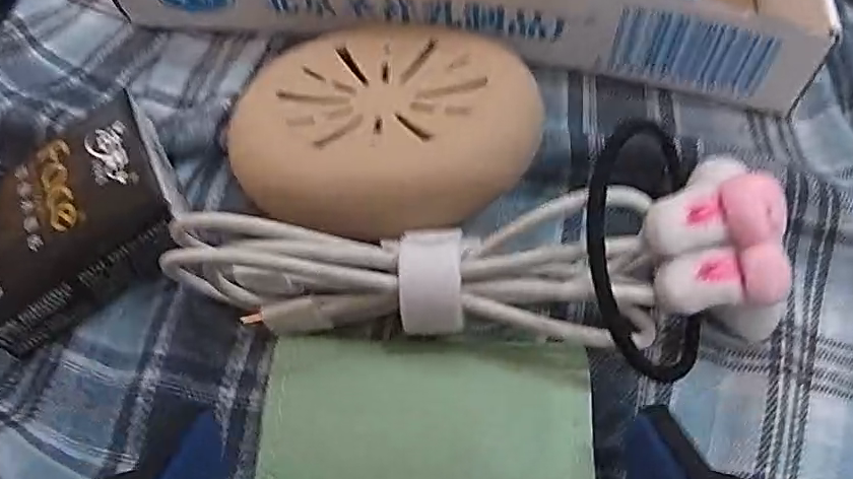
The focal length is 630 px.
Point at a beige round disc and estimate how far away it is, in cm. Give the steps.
Pixel: (370, 130)
Edges: (230, 127), (538, 140)
Size in pixels = √((538 - 230)² + (140 - 127)²) = 308 px
True size ≈ 7.9 cm
Distance from the camera = focal length · true size / size in pixels = 630 · 7.9 / 308 = 16.2 cm
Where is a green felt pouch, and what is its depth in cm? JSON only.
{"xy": [443, 465], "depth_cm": 12.0}
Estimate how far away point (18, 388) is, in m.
0.141
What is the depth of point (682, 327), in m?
0.141
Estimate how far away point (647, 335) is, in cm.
12.6
